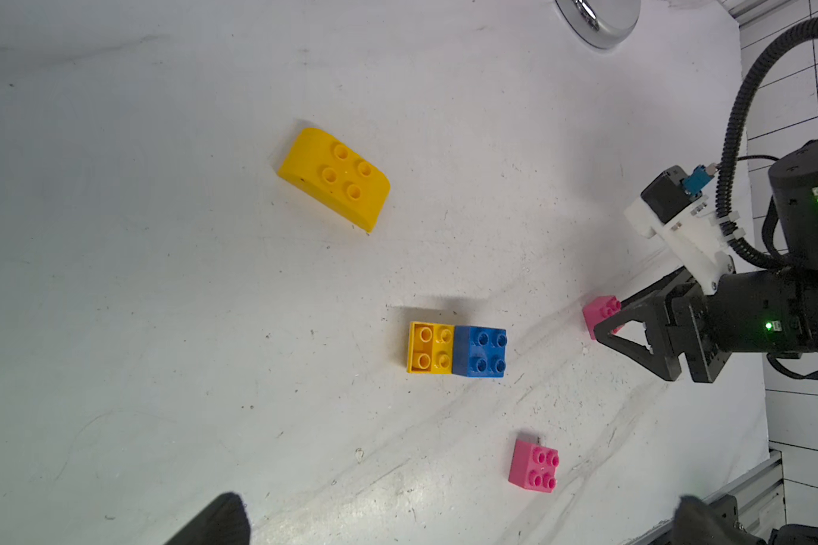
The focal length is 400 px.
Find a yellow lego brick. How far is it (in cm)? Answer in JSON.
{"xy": [338, 178], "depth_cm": 23.8}
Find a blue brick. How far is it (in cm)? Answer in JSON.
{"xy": [481, 344], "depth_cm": 26.8}
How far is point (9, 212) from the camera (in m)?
0.171
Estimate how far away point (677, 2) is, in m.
0.569
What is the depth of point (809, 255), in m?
0.240
